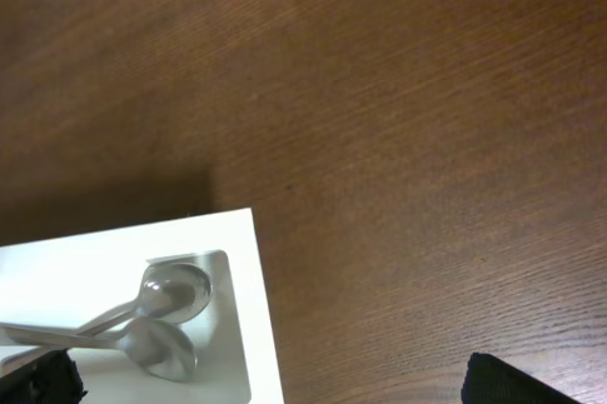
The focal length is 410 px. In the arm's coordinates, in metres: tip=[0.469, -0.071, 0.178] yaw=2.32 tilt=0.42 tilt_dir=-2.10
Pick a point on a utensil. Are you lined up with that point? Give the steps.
Utensil: at (152, 342)
Where the gripper would land: (303, 268)
Gap right in the picture ≈ -0.102 m
Gap up in the picture ≈ -0.051 m
Picture right, in the arm's axes = (cos(yaw), sin(yaw)) = (cos(2.32), sin(2.32)) = (-0.681, 0.732)
Picture up, in the arm's axes = (-sin(yaw), cos(yaw)) = (-0.732, -0.681)
Move = gap right × picture right + gap up × picture up = -0.102 × (-0.681, 0.732) + (-0.051) × (-0.732, -0.681) = (0.107, -0.040) m
New position = tip + move = (0.469, -0.071) + (0.107, -0.040) = (0.576, -0.111) m
Distance to move = √(0.107² + (-0.040)²) = 0.114 m
Lined up (within 0.02 m)? 0.114 ≥ 0.02, so no
